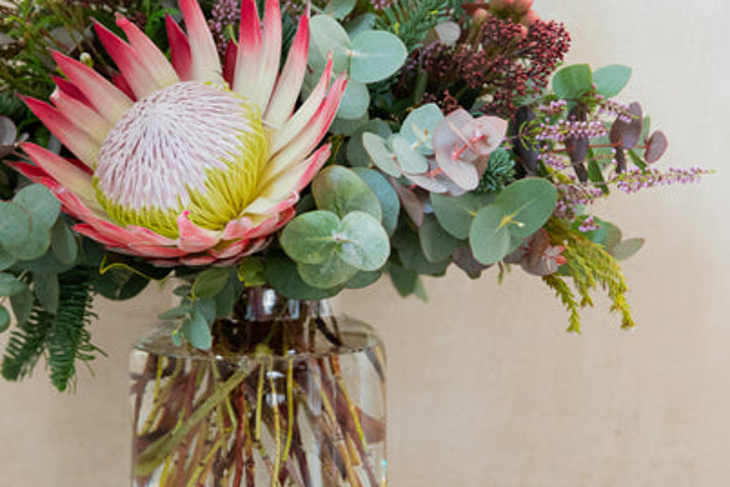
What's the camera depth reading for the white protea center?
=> approximately 1.166 m
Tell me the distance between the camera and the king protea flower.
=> approximately 1.170 m
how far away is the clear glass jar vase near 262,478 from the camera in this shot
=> approximately 1.280 m
